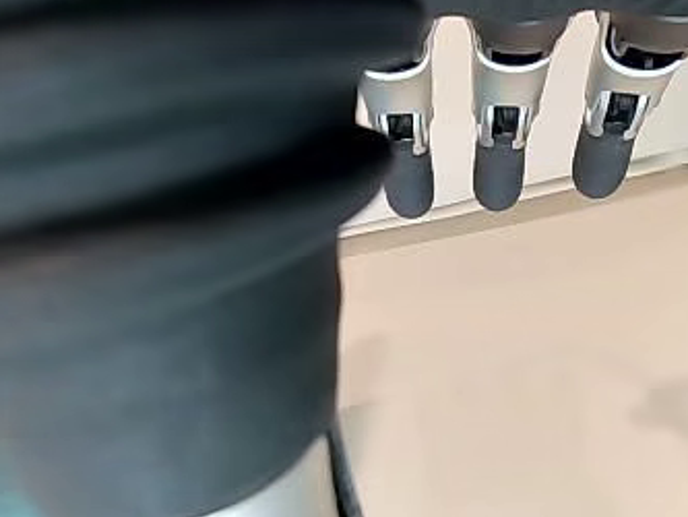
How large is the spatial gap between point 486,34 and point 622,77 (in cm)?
3.1

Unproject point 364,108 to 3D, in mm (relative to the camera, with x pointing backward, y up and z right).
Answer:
(-128, 30, 5)

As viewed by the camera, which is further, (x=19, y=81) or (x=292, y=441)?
(x=292, y=441)

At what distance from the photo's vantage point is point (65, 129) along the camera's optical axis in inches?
2.14

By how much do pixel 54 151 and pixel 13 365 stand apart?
2.1 centimetres

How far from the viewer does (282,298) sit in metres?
0.068

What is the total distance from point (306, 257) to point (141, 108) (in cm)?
2.2

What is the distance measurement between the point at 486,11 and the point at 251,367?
5.7 cm

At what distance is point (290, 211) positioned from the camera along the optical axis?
6.2 cm

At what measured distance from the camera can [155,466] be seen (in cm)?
6.9

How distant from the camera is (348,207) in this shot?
0.066 m

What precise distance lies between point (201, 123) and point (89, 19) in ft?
0.036

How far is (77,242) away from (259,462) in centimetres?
3.1

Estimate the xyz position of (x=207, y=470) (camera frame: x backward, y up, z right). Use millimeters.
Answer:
(-71, -23, -14)

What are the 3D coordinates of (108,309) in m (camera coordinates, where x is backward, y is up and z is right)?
(-0.060, -0.004, -0.020)

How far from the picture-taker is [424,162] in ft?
0.516

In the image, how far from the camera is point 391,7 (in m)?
0.063

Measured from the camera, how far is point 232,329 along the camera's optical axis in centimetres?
6.5

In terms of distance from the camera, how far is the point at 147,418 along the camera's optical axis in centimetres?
6.7
